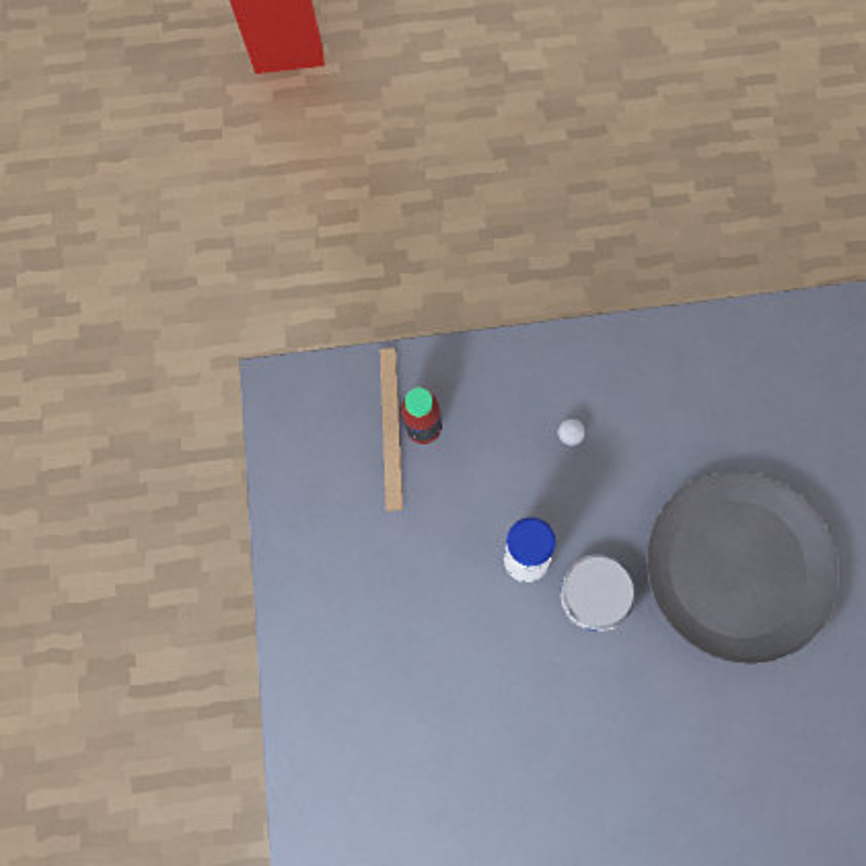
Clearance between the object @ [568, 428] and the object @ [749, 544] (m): 0.12 meters
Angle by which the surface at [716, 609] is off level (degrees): 0 degrees
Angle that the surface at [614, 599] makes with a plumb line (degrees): 90 degrees
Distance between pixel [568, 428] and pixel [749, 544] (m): 0.25 meters
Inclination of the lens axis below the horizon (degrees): 74 degrees
